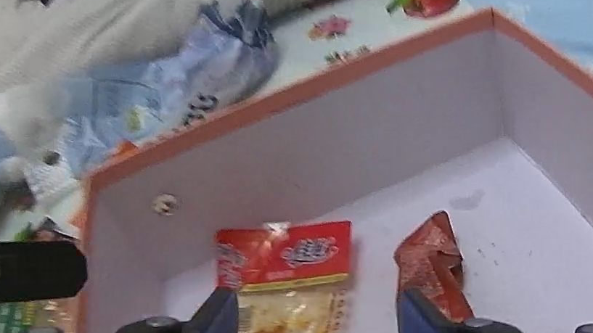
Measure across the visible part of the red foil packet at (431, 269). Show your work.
Real span ≈ 3.9 cm
Edge pixels: (398, 276), (462, 264)
Span in pixels = √((462 − 398)² + (276 − 264)²) = 65 px
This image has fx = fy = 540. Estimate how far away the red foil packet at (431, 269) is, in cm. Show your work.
Distance from the camera = focal length × real span ÷ span in pixels = 540 × 3.9 ÷ 65 = 32.4 cm
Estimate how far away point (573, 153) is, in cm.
32.1
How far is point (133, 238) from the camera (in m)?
0.376
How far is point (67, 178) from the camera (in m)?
0.533
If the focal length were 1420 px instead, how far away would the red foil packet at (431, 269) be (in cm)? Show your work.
Distance from the camera = focal length × real span ÷ span in pixels = 1420 × 3.9 ÷ 65 = 85.2 cm
